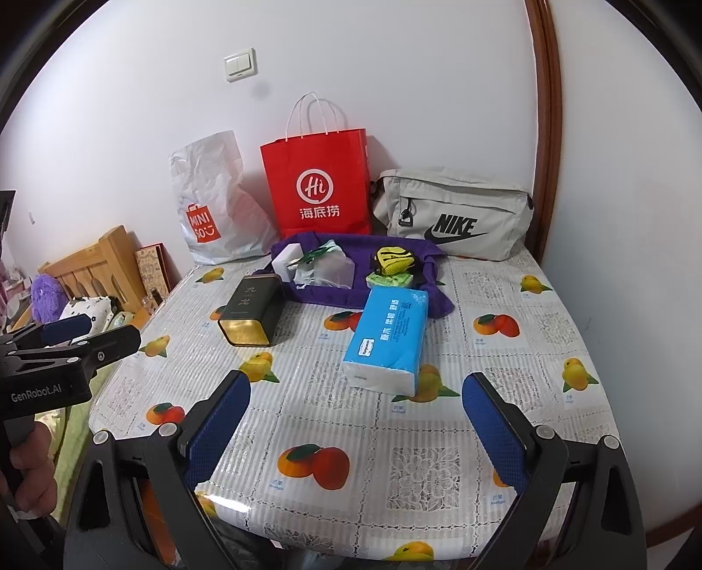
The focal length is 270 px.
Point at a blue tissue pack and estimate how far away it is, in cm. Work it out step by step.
Pixel: (384, 353)
Edges: (354, 334), (422, 344)
Span in pixels = sqrt((422 - 354)**2 + (344 - 334)**2) = 69 px
Actual span ~ 8.7 cm
Distance = focal length * actual span / span in pixels = 270 * 8.7 / 69 = 34.0 cm
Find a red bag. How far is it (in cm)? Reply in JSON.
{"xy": [318, 176], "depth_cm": 55.8}
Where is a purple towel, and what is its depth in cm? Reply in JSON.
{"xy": [359, 248], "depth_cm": 62.0}
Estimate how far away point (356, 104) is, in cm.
54.5
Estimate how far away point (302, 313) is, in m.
0.474
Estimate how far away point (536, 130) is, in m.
0.514
